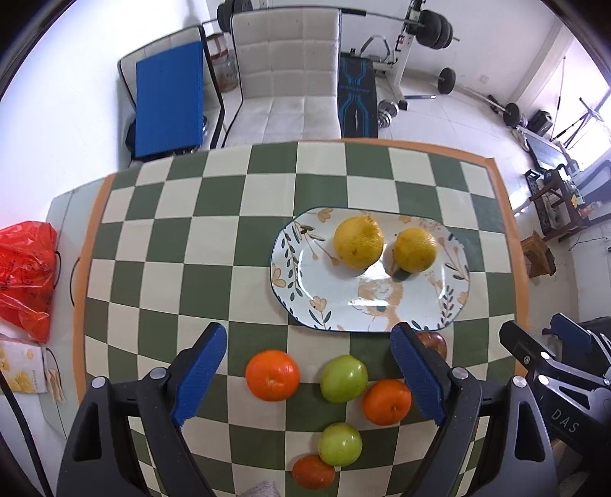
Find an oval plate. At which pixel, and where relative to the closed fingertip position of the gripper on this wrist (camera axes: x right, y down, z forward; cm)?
(290, 275), offset (-2.1, -1.4, 17.0)

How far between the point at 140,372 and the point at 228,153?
404mm

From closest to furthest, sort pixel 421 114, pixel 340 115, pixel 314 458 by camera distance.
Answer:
1. pixel 314 458
2. pixel 340 115
3. pixel 421 114

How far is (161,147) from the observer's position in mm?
694

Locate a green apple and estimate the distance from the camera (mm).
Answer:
(344, 379), 235 mm

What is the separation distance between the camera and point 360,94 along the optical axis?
46.87 inches

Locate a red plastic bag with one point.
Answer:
(25, 272)

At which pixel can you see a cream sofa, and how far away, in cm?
[286,77], 73.8 cm

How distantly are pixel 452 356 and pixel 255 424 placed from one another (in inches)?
11.85

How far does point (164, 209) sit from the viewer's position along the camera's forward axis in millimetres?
344

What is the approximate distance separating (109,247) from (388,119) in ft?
5.013

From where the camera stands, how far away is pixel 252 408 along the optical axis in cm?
26.6

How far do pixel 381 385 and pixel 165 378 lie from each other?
25.4 centimetres

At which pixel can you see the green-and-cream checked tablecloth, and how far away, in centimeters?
(229, 214), 33.9 centimeters

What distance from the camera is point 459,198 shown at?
35.0cm

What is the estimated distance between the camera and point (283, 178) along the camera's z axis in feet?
1.165

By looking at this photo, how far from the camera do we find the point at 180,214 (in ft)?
1.117

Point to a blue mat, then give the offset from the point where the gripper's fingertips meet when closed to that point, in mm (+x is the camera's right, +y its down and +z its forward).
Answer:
[170,99], offset (-509, -628, 479)

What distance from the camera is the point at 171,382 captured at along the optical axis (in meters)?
0.069

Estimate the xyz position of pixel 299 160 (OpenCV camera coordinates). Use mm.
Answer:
(-12, -164, 365)

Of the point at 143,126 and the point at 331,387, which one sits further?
the point at 143,126

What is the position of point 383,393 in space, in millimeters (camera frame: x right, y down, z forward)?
(91, 159, 234)

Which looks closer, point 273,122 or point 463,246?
point 463,246
